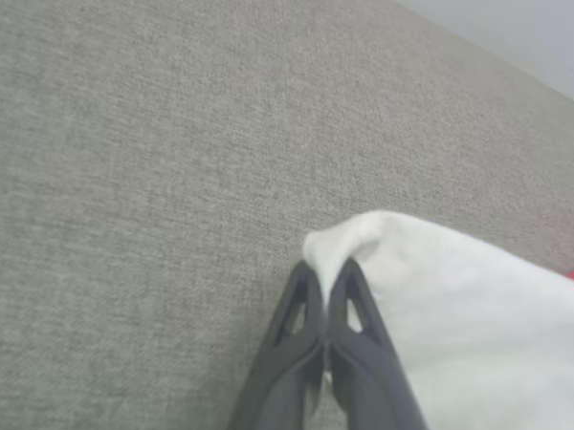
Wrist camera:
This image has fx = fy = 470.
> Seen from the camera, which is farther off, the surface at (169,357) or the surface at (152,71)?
the surface at (152,71)
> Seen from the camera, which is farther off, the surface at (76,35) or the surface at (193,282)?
the surface at (76,35)
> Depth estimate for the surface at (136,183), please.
approximately 5.3 in
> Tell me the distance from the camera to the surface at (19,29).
approximately 6.0 in
